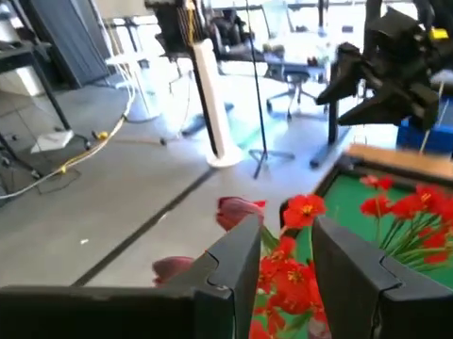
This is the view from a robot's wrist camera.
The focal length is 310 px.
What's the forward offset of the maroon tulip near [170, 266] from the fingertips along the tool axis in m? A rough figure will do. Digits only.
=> 0.15
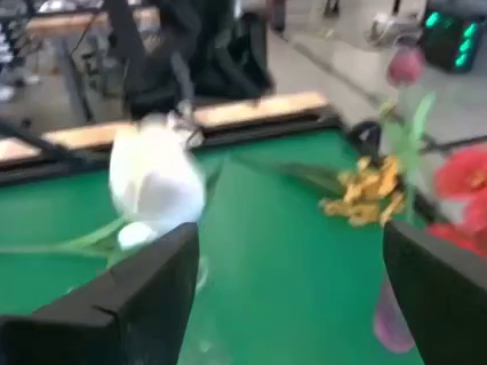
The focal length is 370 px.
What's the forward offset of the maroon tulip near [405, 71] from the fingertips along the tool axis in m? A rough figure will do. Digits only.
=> 0.32
